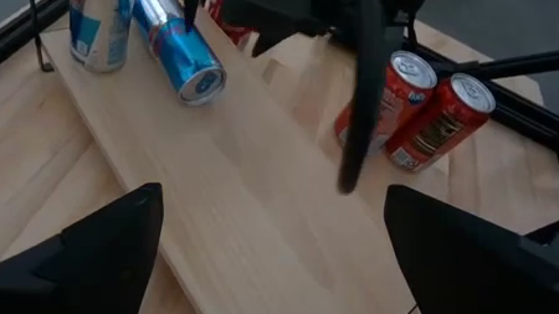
The surface at column 60, row 116 is it farther from camera than the surface at column 333, row 78? Write 1 for yes and 0 for no.
0
The surface at column 26, row 137 is how far from the camera (m)? Just the number.
0.351
For this photo, is the surface at column 470, row 184 or the surface at column 473, row 6 closer to the camera?
surface at column 470, row 184
Please report the distance between the lens and the surface at column 80, row 145. (in m) Just the number.
0.367
Roughly how far is the surface at column 60, row 116 from the surface at column 470, row 184 in the actual scene (m)? Just the number.
0.505
Guess how far the surface at column 524, row 175 is from the lens. (in m) Just the number.
0.615
